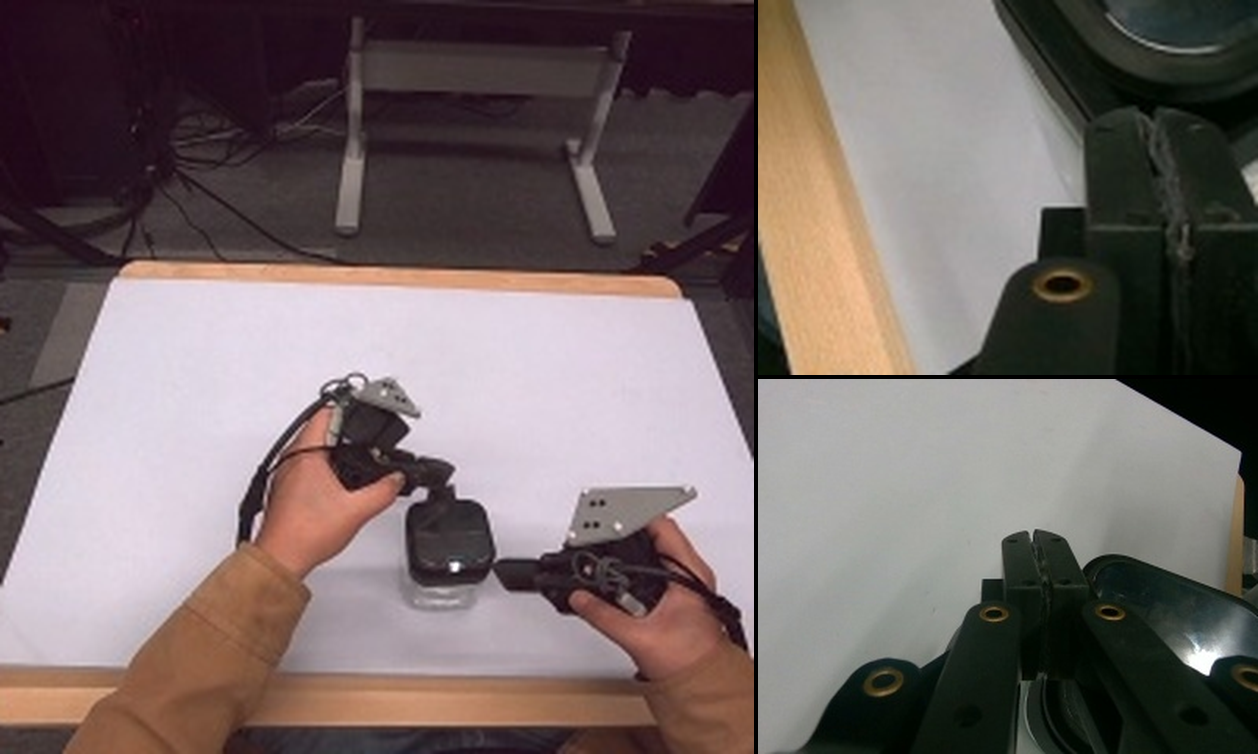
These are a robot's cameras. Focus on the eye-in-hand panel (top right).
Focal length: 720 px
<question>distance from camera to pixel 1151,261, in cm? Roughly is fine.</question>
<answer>Roughly 7 centimetres.</answer>
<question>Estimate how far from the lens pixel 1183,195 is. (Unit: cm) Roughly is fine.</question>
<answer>Approximately 8 centimetres.</answer>
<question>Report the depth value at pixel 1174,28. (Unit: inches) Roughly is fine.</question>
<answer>4 inches or so.</answer>
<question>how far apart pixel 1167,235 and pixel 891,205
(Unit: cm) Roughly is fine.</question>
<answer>Around 15 centimetres.</answer>
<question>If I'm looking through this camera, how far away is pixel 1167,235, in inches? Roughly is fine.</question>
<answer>About 3 inches from the camera.</answer>
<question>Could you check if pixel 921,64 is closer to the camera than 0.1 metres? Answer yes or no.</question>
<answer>No.</answer>
